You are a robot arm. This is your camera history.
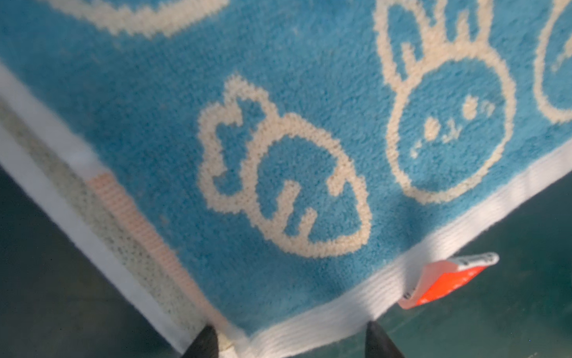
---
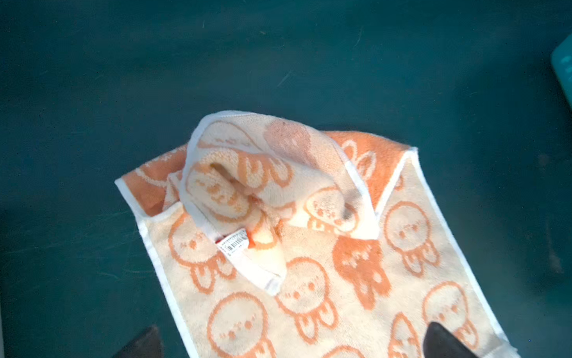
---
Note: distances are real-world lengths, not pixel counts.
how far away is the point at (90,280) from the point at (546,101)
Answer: 19.0in.
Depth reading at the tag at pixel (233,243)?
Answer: 7.7in.
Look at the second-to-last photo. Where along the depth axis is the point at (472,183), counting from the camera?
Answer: 3.9in.
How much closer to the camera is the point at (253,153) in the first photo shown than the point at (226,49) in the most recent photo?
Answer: 6.7in.
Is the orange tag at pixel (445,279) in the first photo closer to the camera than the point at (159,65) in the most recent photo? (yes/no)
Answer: Yes.
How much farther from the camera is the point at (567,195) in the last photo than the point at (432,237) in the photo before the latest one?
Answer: 6.7in.
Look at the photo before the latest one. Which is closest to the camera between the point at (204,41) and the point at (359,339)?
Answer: The point at (204,41).
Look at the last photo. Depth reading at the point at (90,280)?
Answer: 8.1in.
